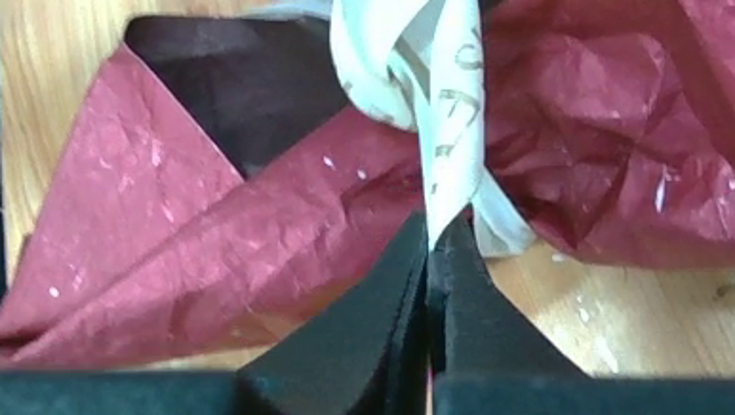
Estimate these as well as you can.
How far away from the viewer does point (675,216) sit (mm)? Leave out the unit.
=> 147
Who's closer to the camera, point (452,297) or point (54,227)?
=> point (452,297)
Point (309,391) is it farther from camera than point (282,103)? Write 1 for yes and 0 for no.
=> 0
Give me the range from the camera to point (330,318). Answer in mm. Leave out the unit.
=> 98
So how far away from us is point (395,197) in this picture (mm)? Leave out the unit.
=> 177
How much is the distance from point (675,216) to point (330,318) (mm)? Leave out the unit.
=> 79
